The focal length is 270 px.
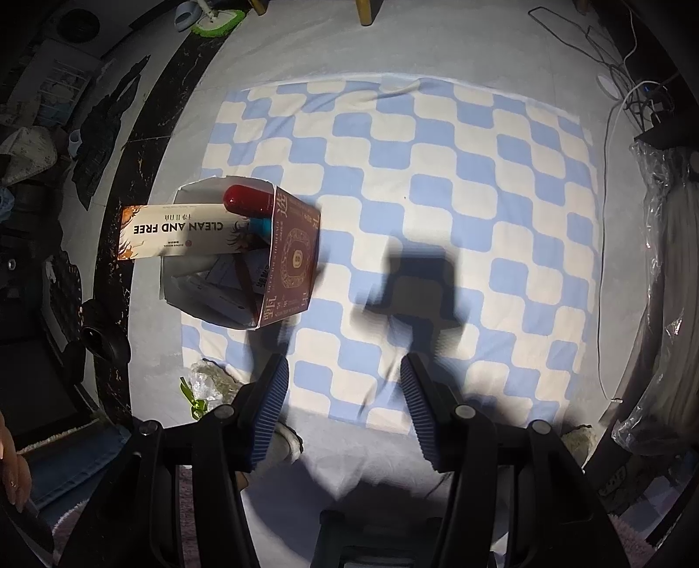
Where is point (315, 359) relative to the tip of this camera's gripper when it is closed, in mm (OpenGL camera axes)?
(-43, -63, -266)

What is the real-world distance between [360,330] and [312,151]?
0.932ft

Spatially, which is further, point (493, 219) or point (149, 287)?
point (149, 287)

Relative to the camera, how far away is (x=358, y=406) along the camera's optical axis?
1.254 feet

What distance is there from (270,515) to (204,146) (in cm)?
81.4

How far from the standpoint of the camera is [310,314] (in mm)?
393

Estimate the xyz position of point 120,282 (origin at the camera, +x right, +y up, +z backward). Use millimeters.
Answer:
(-576, 28, -519)

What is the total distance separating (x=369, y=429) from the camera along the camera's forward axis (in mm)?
379

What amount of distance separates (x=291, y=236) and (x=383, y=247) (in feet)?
0.44

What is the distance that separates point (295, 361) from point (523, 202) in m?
0.42

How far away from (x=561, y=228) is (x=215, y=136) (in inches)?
24.98

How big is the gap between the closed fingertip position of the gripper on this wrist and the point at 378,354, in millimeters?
253

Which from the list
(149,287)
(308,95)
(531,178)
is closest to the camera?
(531,178)

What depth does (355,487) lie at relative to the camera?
0.39 m

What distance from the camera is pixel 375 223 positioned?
1.198 ft

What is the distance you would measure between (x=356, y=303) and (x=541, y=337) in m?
0.28

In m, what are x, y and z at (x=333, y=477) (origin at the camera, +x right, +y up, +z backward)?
(-0.017, -0.328, -0.399)

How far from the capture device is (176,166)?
1.491 ft

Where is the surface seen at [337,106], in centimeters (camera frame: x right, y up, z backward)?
(-1.0, 30.9, -36.9)

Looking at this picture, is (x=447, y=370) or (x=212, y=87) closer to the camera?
(x=447, y=370)

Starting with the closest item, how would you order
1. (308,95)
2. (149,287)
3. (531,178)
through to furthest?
(531,178), (308,95), (149,287)

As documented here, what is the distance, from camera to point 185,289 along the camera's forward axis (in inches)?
12.12

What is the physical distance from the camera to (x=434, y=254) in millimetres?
348

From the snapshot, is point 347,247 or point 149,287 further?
point 149,287

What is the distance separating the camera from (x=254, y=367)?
0.42m

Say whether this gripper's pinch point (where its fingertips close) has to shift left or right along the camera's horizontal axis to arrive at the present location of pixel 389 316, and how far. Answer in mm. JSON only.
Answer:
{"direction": "right", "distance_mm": 62}

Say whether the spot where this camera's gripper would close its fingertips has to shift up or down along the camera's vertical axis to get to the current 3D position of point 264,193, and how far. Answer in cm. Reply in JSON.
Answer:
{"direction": "up", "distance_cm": 15.2}
